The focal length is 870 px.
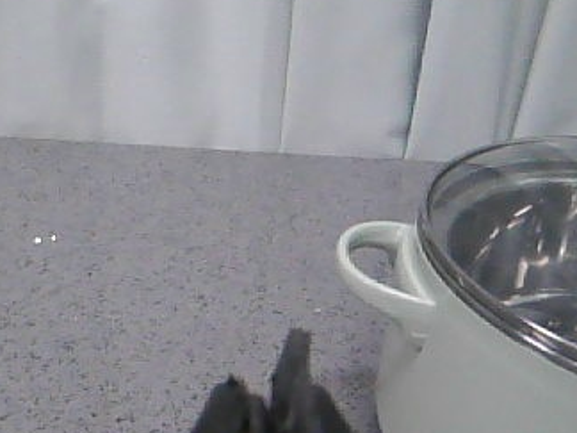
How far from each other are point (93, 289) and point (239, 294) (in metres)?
0.096

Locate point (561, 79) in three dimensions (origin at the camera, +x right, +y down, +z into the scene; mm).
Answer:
(241, -121, 781)

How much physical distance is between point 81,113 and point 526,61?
393 mm

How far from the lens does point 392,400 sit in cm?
40.6

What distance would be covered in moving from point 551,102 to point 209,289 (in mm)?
386

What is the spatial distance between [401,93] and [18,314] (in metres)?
0.397

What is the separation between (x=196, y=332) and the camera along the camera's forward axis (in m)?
0.534

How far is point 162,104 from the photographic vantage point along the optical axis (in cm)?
77.5

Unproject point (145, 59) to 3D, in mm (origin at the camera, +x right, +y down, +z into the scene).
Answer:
(-123, -134, 754)

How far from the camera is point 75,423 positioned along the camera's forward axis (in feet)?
1.490

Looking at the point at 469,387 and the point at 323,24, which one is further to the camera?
the point at 323,24

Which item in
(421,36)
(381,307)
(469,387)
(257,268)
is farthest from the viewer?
(421,36)

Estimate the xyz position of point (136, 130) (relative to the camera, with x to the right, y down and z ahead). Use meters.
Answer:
(-0.137, -0.077, 0.786)

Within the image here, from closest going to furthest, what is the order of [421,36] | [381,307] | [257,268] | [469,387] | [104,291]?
[469,387]
[381,307]
[104,291]
[257,268]
[421,36]

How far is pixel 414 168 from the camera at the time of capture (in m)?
0.788

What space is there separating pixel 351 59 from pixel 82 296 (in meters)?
0.330

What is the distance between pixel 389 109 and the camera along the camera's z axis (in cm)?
78.3

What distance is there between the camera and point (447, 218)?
406mm

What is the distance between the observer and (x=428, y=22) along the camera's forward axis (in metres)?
0.748

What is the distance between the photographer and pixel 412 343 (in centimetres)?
37.7

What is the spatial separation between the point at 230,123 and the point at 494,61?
0.775 feet

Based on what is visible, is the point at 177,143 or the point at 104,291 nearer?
the point at 104,291
